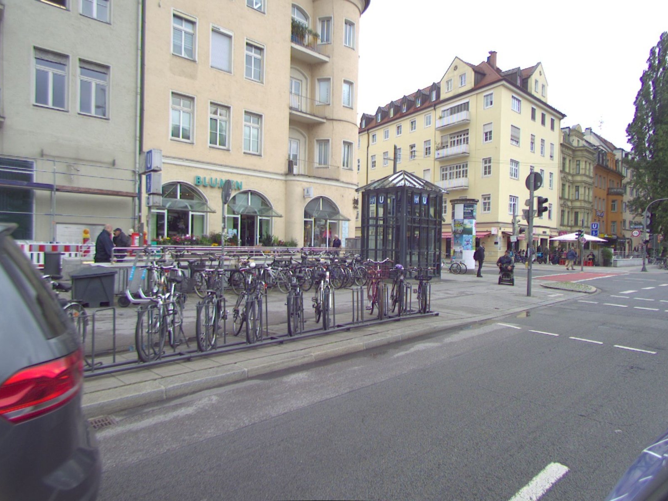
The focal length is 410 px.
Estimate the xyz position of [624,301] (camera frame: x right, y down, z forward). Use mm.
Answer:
(8598, 1440, 12513)

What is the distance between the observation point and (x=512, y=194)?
143 feet

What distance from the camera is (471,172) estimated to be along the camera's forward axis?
45.0 meters

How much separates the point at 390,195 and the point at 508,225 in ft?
98.0

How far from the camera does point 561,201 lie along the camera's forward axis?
5249 cm

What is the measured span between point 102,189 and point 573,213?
56.9m

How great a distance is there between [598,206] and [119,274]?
69575 mm

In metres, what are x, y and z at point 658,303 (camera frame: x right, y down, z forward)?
(9.41, 1.47, 12.28)

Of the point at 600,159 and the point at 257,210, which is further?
the point at 600,159

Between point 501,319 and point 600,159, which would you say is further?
point 600,159

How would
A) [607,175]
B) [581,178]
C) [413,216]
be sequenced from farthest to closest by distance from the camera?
[607,175], [581,178], [413,216]

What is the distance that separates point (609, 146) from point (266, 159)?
73.6 m

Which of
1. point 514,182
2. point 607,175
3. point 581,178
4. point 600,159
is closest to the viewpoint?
point 514,182

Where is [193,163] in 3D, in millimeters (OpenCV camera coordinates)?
(-6945, -4160, 20244)

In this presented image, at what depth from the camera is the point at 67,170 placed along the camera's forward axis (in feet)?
54.7

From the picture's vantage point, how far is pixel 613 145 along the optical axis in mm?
73131

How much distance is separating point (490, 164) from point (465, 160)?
5547mm

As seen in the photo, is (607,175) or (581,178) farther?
(607,175)

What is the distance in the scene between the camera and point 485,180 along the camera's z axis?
43.5m

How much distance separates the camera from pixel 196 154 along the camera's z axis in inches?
802

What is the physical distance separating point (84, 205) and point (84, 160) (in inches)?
70.3

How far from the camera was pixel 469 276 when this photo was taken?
19.7 meters

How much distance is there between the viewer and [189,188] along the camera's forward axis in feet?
68.3
